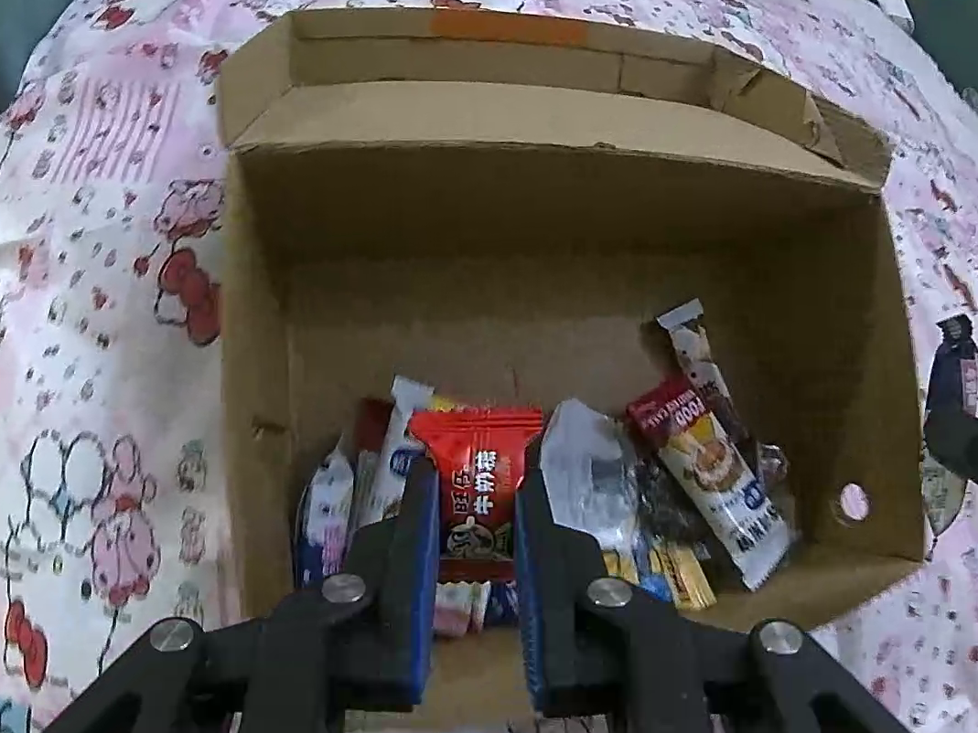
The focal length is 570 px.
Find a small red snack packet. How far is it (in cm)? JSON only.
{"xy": [477, 449], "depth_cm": 11.9}
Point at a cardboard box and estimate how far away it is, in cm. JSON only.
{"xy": [467, 201], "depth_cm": 21.5}
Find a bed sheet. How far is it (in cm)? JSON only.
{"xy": [75, 482], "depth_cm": 22.7}
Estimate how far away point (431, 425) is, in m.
0.125
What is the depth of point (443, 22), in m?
0.304
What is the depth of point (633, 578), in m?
0.216
